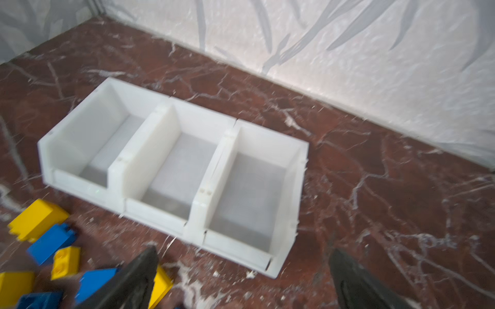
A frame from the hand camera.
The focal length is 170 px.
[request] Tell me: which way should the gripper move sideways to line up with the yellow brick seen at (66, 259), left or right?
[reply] Left
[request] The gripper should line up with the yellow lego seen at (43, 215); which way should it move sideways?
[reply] Left
